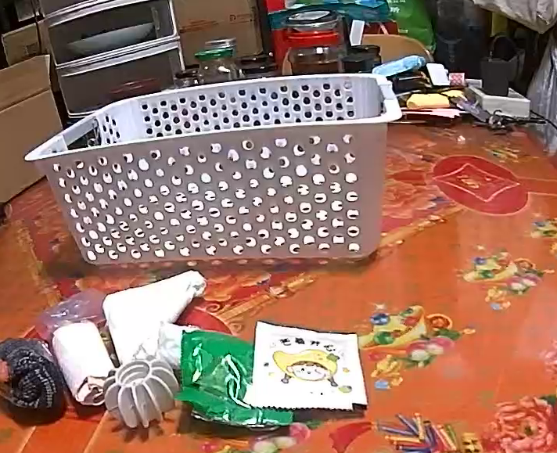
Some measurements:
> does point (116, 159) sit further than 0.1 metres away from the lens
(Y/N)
Y
